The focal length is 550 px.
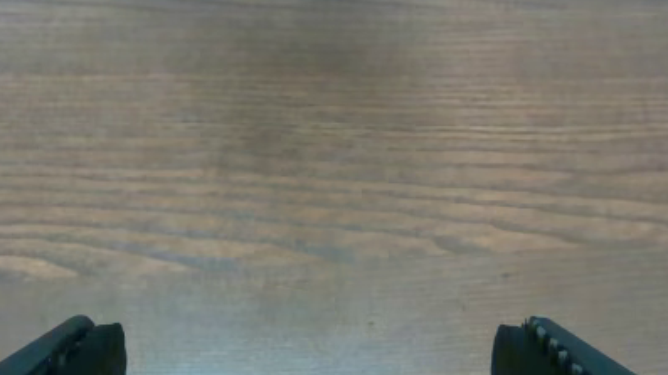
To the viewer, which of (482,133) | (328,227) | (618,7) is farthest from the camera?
(618,7)

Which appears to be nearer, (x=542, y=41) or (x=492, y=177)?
(x=492, y=177)

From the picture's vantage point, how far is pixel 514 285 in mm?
389

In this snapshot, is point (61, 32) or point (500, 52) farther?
point (500, 52)

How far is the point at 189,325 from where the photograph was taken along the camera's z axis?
356 mm

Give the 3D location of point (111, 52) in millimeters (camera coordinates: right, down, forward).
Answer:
(-162, -98, 386)

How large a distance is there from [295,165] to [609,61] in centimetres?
26.5

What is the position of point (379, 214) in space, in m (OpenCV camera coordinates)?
(0.031, 0.018, 0.387)

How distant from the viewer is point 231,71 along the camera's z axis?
394 mm

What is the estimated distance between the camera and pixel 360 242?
1.251 feet

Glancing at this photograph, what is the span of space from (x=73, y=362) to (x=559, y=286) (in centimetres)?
37.3

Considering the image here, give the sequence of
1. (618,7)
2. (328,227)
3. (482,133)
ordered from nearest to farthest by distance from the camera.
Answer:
(328,227) → (482,133) → (618,7)

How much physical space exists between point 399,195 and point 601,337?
169 mm

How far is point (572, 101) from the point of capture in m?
0.424

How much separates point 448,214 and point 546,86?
0.131 m

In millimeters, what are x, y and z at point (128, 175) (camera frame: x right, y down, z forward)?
(-141, -8, 370)

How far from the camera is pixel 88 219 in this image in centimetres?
36.1

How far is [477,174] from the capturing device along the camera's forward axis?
0.402m

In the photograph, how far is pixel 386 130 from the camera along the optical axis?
1.312 feet

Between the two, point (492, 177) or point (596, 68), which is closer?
point (492, 177)

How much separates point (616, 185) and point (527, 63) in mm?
113

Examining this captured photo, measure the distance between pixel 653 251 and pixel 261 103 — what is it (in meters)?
0.304

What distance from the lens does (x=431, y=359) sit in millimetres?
372
